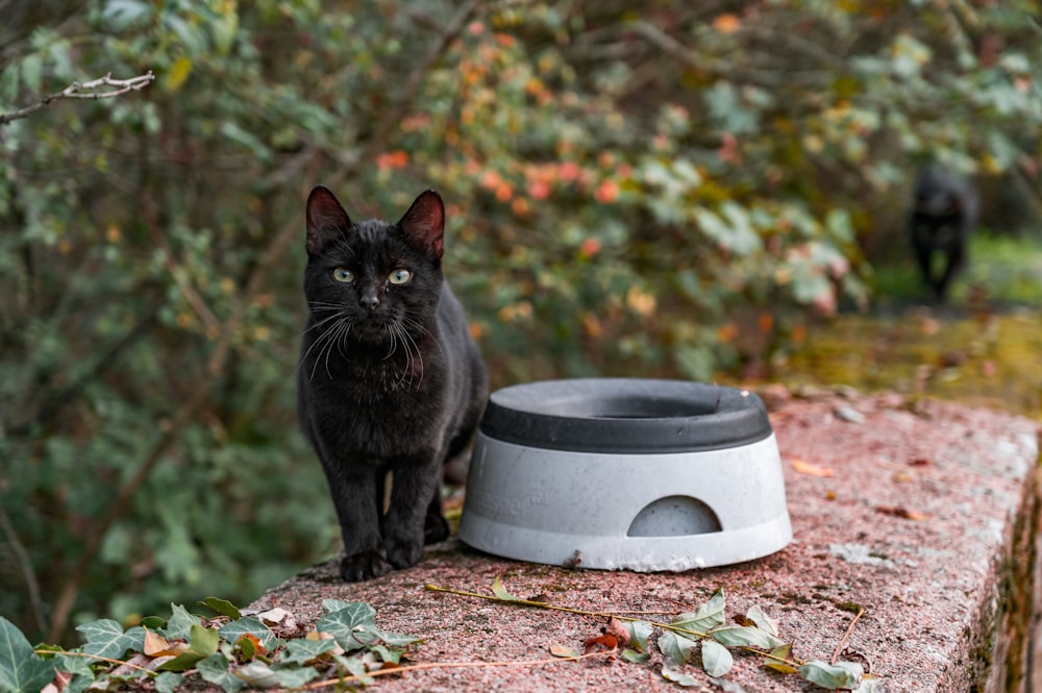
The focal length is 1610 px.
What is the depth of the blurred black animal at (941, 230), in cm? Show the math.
Edge pixels: (958, 174), (925, 285)
Actual size ≈ 21.7 cm
Size in pixels = √((958 - 925)² + (285 - 174)²) = 116 px
Distance from the camera = focal length · actual size / size in pixels = 1610 · 21.7 / 116 = 301.2 cm
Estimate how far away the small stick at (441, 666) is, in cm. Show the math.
Edge pixels: (313, 682), (616, 652)
Actual size ≈ 18.3 cm
Size in pixels = √((616 - 313)² + (682 - 652)²) = 304 px
Distance from the camera = focal length · actual size / size in pixels = 1610 · 18.3 / 304 = 96.9 cm
